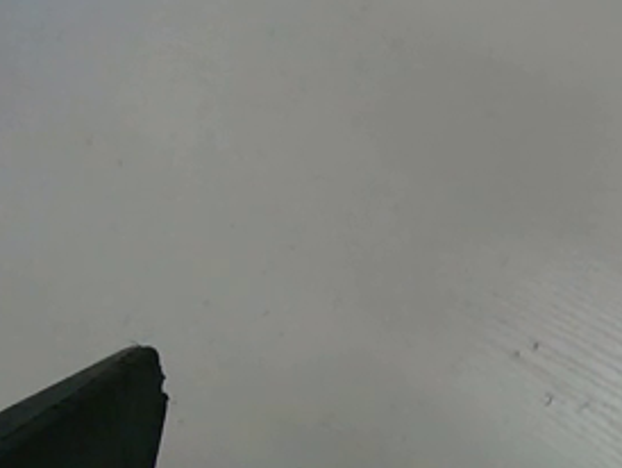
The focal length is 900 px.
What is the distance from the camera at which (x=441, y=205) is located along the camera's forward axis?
0.319 m

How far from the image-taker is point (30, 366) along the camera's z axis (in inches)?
13.22

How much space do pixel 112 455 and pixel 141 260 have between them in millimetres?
208

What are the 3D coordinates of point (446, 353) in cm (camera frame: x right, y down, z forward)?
(4.7, 4.1, 30.6)

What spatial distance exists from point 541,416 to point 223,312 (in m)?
0.117

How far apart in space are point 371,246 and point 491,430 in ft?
0.252

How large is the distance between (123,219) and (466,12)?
14.9cm

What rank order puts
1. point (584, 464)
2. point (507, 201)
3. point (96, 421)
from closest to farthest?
point (96, 421), point (584, 464), point (507, 201)

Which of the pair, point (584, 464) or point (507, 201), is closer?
point (584, 464)

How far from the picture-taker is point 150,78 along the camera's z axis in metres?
0.356

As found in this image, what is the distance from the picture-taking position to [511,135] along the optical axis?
32.1cm

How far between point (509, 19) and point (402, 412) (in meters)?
0.151

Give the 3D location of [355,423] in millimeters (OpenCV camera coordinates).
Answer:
(16, 65, 306)

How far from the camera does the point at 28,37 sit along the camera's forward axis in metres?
0.371

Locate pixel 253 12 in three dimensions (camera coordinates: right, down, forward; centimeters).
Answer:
(-2.1, -8.5, 35.4)

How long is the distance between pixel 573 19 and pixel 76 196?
0.197 metres

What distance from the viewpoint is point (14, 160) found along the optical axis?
358mm

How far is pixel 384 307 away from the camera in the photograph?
1.031ft

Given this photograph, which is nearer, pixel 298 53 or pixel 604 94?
pixel 604 94

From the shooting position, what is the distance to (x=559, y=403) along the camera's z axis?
0.963ft

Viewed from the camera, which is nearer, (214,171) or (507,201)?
(507,201)

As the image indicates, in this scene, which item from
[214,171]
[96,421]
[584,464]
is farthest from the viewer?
[214,171]

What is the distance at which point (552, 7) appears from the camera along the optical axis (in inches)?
12.99
